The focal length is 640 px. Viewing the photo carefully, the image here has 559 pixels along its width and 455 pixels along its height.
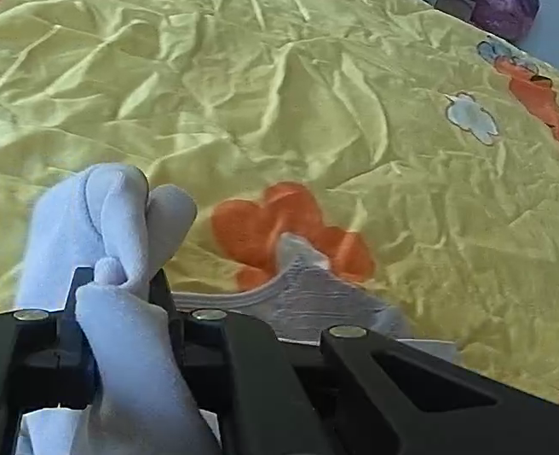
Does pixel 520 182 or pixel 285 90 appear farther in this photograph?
pixel 520 182

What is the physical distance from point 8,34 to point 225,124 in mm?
142

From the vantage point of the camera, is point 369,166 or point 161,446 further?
point 369,166

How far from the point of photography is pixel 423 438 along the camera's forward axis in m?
0.070

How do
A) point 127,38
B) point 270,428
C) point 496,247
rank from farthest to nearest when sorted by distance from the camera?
point 496,247
point 127,38
point 270,428

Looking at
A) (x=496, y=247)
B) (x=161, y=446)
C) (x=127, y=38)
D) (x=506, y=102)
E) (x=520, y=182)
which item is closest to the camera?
(x=161, y=446)

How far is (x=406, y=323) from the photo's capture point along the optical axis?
33.5cm

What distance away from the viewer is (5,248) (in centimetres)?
25.4

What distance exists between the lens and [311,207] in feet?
1.205

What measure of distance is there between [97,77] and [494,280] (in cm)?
28.6

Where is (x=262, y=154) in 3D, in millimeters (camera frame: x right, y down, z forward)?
(-10, -43, 379)

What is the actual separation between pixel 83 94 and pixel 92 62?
0.085ft

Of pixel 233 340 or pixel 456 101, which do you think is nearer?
pixel 233 340

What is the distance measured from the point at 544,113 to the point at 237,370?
0.634 metres

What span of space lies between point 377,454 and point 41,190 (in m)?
0.246

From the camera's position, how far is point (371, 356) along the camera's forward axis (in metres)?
0.098

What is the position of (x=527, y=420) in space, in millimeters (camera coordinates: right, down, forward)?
(32, 24, 73)

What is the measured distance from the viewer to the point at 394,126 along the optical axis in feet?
1.552

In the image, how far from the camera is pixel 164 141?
347 mm

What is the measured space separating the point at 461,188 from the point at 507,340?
124 mm

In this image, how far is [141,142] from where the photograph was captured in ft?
1.111

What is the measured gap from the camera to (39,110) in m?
0.315

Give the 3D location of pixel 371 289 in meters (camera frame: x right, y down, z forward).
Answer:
(0.051, 0.034, 0.348)
